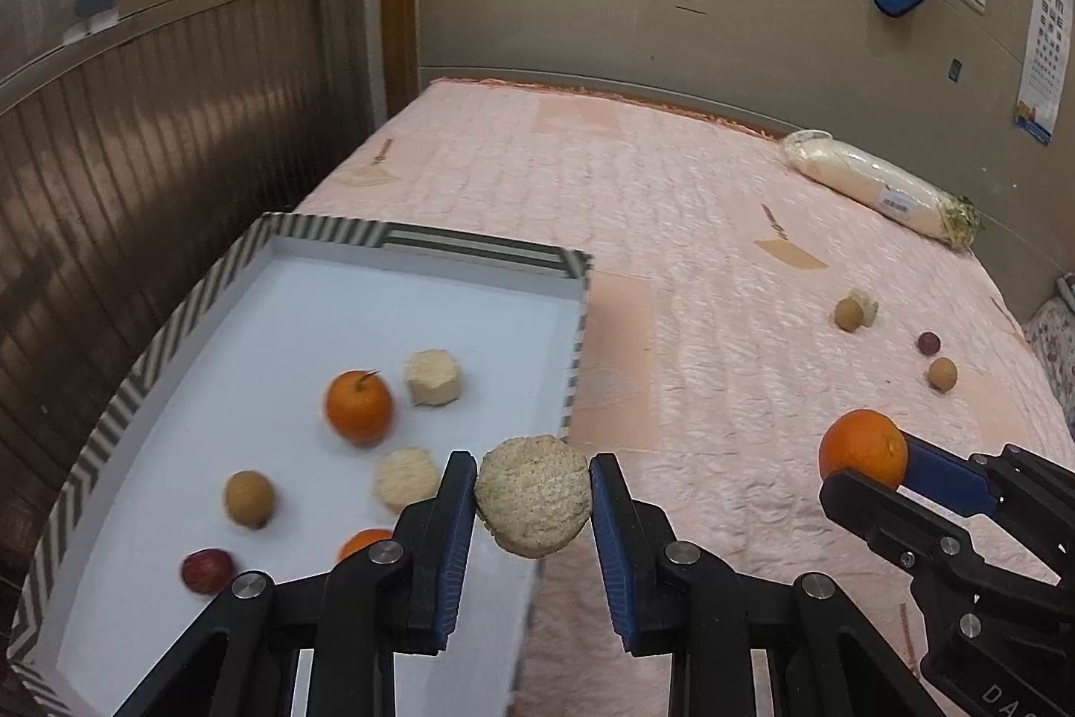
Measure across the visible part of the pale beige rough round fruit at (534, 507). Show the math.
True size ≈ 3.1 cm
Opposite edges: (525, 436), (541, 558)
Apparent size = √((541 − 525)² + (558 − 436)²) = 123 px
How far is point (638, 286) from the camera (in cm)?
29.5
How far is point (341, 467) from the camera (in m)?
0.195
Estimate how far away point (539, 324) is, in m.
0.262
